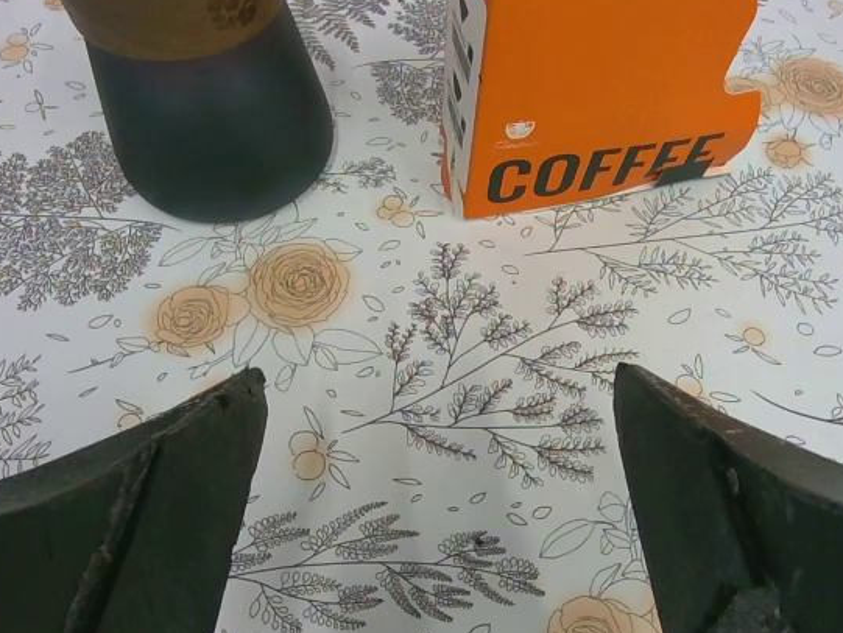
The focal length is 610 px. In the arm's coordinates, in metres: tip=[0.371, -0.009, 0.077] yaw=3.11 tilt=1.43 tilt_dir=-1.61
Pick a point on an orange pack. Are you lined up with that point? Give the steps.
Orange pack: pixel (596, 39)
Spot straight below the gripper: (436, 469)
Error right in the picture: about 0.049 m
Error up in the picture: about 0.110 m
Picture right, in the arm's axes = (cos(yaw), sin(yaw)) = (cos(3.11), sin(3.11)) = (-1.000, 0.032)
Picture up, in the arm's axes = (-sin(yaw), cos(yaw)) = (-0.032, -1.000)
Move = error right * picture right + error up * picture up = 0.049 * (-1.000, 0.032) + 0.110 * (-0.032, -1.000) = (-0.053, -0.108) m
New position = tip + move = (0.371, -0.009) + (-0.053, -0.108) = (0.318, -0.117) m
Distance to move = sqrt((-0.053)^2 + (-0.108)^2) = 0.120 m
Lined up (within 0.02 m)? 0.120 >= 0.02, so no
